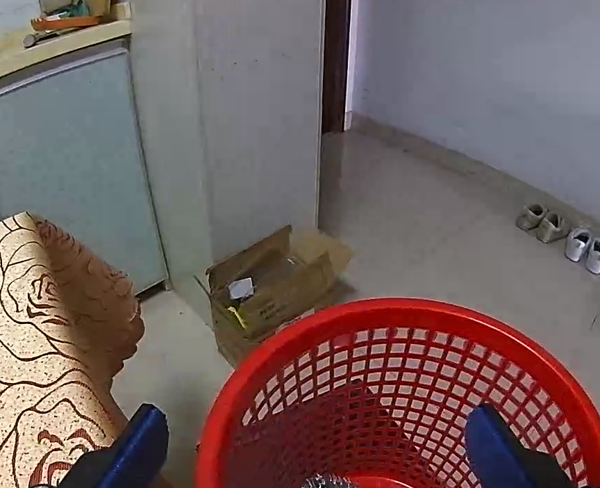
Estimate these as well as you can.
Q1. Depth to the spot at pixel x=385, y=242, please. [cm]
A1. 145.4 cm

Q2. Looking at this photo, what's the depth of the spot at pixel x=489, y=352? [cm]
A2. 23.4 cm

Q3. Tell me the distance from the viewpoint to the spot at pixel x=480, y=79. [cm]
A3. 167.1 cm

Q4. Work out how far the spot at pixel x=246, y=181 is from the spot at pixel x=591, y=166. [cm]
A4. 140.6 cm

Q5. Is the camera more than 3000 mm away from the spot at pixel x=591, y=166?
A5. no

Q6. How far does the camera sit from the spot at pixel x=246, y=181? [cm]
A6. 89.7 cm

